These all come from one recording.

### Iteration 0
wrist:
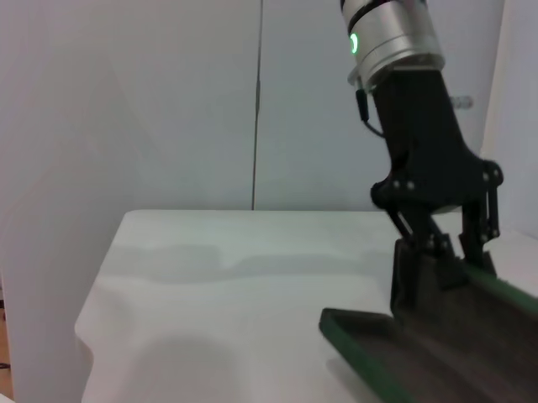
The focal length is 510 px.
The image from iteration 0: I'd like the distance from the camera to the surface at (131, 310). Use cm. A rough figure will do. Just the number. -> 45

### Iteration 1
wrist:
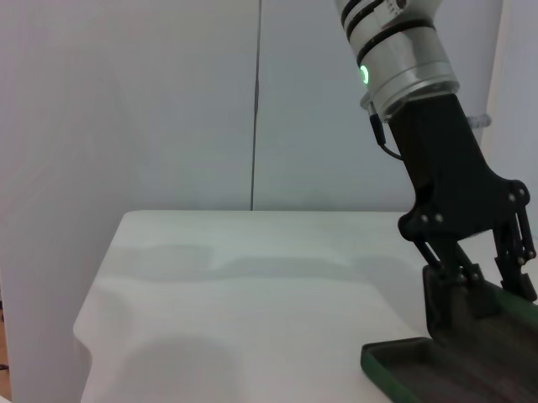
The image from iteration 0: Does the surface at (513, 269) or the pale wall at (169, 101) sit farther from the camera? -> pale wall at (169, 101)
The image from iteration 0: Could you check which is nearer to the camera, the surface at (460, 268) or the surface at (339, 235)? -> surface at (460, 268)
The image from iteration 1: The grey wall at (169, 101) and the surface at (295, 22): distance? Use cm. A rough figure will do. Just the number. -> 22
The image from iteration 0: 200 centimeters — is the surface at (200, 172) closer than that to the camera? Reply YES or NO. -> YES
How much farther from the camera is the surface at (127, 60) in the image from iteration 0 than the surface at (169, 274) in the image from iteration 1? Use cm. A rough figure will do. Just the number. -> 18
